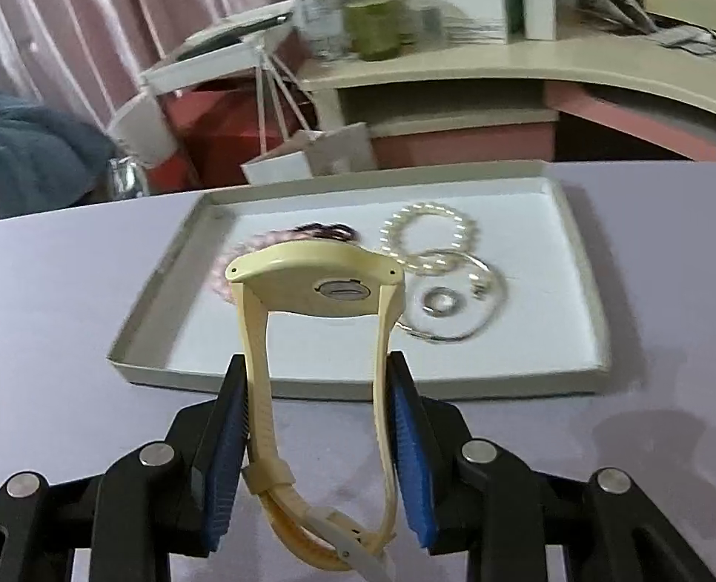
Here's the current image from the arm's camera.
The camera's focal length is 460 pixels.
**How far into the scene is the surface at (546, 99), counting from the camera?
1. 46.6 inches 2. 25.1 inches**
2

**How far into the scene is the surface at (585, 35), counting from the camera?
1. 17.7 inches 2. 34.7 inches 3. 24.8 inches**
3

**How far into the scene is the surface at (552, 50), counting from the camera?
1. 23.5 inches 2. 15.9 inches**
1

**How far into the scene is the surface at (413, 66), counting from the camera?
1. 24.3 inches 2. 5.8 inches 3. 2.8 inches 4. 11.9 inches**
1

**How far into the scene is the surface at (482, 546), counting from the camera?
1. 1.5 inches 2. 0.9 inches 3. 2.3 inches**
3

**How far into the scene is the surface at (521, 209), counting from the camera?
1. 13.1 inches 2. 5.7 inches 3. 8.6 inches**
1

